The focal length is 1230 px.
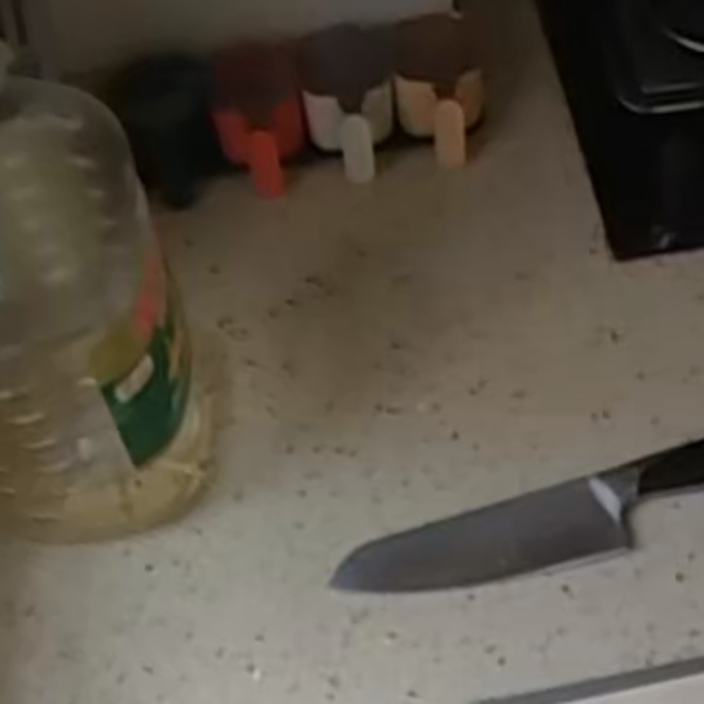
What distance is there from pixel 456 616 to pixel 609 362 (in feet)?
0.675

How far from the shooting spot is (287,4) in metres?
0.920

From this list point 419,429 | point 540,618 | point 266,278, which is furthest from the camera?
point 266,278

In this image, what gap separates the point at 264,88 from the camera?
947 millimetres

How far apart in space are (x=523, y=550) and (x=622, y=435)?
0.102 metres

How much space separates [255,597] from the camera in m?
0.733

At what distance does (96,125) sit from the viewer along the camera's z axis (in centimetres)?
67.0

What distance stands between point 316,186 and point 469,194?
0.114 meters

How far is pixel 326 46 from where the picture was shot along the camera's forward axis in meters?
0.931

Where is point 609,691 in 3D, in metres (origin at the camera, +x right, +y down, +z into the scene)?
(0.142, 0.187, 0.672)

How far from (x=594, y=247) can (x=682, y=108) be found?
0.496ft

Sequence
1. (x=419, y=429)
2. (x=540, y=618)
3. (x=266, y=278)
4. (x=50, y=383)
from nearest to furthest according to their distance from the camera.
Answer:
1. (x=50, y=383)
2. (x=540, y=618)
3. (x=419, y=429)
4. (x=266, y=278)

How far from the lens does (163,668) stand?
710mm

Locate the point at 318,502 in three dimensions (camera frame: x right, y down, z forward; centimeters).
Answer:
(-2.1, 9.4, 76.7)

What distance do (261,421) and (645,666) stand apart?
28.3cm

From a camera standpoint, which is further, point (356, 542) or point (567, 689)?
point (356, 542)

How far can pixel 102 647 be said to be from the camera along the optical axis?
2.361 ft

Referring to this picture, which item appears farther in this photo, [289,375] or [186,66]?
[186,66]

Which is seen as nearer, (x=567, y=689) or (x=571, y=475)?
(x=567, y=689)

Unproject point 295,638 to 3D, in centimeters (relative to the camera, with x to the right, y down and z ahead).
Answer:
(-3.3, 16.6, 71.6)

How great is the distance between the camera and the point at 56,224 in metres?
0.746

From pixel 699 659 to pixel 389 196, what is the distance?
15.65 inches

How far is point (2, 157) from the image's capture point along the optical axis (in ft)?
2.256
